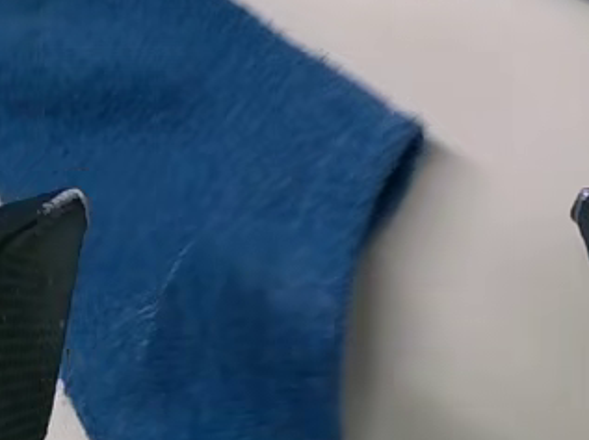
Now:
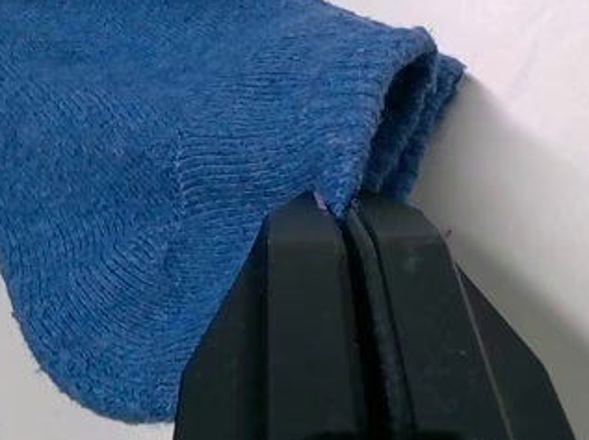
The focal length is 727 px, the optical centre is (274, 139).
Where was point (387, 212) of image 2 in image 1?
on the gripper
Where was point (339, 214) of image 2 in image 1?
on the gripper
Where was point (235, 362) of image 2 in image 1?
on the gripper
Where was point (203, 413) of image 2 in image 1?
on the gripper
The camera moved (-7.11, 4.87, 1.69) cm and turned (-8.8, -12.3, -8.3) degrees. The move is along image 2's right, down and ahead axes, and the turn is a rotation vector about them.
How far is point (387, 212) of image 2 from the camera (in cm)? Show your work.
In image 1: it moves with the camera, so can't triangulate
Depth by eye ≈ 8.6 cm
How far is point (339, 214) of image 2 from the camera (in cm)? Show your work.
In image 1: it moves with the camera, so can't triangulate
Depth by eye ≈ 8.6 cm
